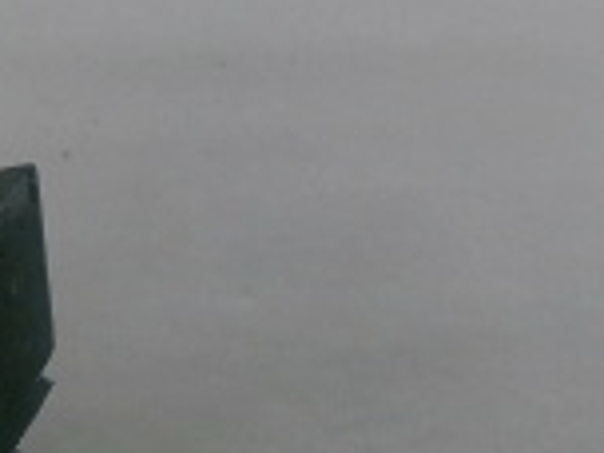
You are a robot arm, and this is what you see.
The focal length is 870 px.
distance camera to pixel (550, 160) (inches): 6.3
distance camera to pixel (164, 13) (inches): 6.6
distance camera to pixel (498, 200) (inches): 6.1
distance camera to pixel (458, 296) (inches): 5.7
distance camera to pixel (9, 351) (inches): 3.4
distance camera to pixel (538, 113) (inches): 6.5
